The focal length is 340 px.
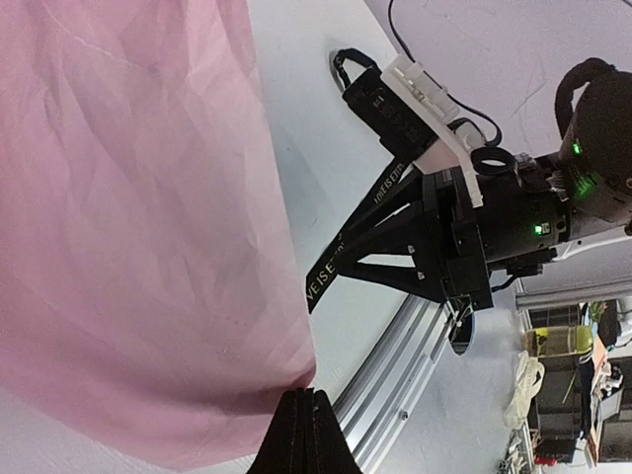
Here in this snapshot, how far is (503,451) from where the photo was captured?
1.737ft

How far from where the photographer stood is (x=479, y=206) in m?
0.172

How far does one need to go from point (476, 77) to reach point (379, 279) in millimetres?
483

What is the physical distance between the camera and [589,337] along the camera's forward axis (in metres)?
0.540

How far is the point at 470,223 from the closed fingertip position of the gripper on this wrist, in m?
0.112

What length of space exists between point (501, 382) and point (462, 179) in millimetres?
570

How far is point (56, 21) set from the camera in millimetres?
149

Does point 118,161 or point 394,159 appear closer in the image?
point 118,161

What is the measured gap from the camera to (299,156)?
1.069ft

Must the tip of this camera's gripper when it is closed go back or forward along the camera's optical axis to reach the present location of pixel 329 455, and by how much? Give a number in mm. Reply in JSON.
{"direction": "back", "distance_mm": 34}

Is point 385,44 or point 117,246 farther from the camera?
point 385,44

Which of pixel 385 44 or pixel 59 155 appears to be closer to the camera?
pixel 59 155

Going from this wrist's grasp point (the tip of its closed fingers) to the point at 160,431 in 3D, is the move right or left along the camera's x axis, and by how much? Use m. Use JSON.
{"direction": "left", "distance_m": 0.090}

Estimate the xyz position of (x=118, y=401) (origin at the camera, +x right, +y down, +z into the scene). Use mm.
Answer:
(-109, 99, 157)

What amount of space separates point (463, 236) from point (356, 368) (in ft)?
0.716

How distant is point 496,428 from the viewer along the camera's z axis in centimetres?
50.9

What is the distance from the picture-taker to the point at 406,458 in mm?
327

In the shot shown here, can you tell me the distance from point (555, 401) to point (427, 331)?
0.881m

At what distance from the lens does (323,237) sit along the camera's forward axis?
32.6 centimetres

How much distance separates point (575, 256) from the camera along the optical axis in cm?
54.2

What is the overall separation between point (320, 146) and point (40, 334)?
30.2cm

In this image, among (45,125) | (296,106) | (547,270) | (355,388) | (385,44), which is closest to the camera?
(45,125)

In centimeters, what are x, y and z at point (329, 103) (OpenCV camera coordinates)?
(2.5, -14.9, 37.2)

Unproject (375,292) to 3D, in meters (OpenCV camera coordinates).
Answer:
(0.075, 0.068, 0.360)

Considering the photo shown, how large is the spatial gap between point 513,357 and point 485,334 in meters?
0.195

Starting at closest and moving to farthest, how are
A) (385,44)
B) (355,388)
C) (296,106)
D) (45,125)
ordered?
(45,125)
(355,388)
(296,106)
(385,44)

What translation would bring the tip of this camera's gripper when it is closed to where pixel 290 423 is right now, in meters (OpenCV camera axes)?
(-0.004, -0.005, -0.021)
